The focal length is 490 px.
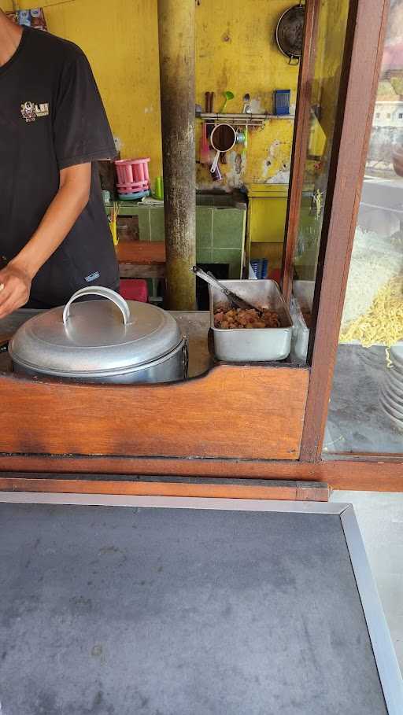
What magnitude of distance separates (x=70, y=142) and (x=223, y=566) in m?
1.38

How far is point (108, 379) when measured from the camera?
1.08m

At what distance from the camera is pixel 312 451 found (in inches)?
45.1

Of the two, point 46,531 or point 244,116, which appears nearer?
point 46,531

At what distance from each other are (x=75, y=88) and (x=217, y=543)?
58.2 inches

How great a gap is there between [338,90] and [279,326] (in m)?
0.53

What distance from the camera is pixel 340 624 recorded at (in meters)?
0.86

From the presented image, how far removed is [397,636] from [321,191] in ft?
4.54

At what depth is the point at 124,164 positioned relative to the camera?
4781mm

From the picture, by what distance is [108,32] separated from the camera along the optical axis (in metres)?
4.83

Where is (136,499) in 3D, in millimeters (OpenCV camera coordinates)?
(-150, 329, 1121)

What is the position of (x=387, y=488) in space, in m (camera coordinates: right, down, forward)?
(0.46, 0.33, 1.21)

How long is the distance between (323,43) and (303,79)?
0.32m

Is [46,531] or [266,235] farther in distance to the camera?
[266,235]

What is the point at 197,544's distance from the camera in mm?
1018

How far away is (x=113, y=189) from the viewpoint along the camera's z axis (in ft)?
16.9

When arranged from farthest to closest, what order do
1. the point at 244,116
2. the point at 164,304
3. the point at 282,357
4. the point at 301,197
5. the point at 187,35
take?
1. the point at 244,116
2. the point at 164,304
3. the point at 187,35
4. the point at 301,197
5. the point at 282,357

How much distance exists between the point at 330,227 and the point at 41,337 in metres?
0.67

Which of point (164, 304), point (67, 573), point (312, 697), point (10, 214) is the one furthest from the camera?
point (164, 304)

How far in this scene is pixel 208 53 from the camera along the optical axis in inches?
191

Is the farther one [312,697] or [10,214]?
[10,214]

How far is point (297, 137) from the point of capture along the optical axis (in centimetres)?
162

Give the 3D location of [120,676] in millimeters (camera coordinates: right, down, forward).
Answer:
(-131, 512, 780)
